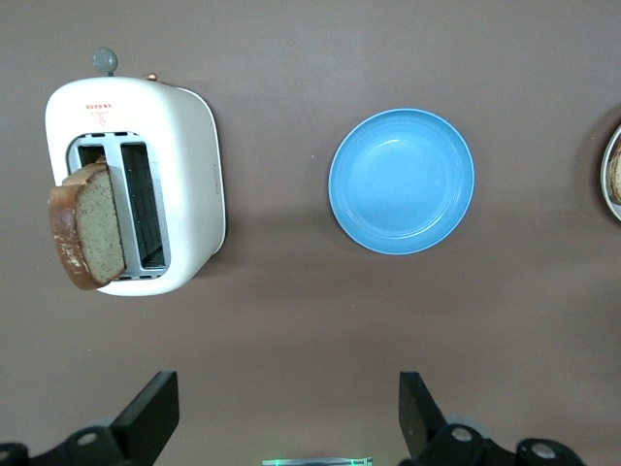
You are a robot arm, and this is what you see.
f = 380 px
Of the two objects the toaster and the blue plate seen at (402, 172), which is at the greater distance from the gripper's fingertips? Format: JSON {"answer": "blue plate"}
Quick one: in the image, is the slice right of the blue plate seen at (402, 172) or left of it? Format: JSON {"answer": "left"}
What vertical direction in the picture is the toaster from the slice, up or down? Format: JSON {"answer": "up"}
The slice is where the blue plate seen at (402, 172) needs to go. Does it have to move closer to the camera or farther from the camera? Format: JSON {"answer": "closer"}
